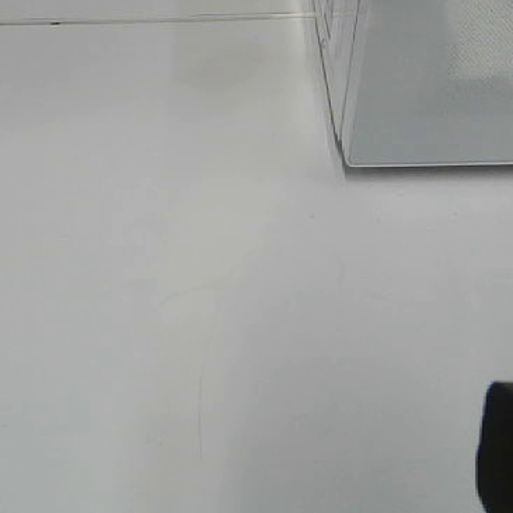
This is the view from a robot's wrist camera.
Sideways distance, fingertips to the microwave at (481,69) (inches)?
7.6 in to the right.
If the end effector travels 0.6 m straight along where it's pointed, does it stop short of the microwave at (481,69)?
no
